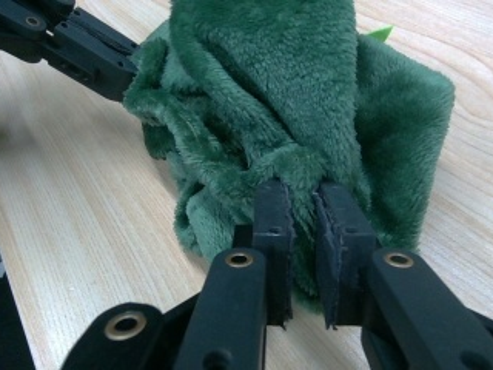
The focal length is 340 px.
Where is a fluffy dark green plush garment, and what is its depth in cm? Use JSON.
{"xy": [273, 96], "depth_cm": 10.1}
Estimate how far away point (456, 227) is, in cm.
13.6
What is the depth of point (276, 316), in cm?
7.5
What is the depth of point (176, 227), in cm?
15.0
